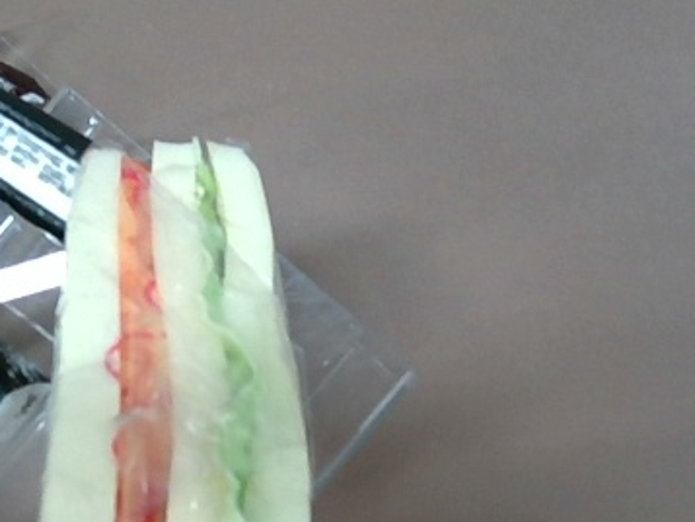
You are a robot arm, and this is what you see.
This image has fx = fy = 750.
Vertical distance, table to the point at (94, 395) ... 213 mm
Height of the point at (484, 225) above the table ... 0 mm
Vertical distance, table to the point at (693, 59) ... 0 mm
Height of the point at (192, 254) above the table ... 177 mm
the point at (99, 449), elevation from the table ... 221 mm
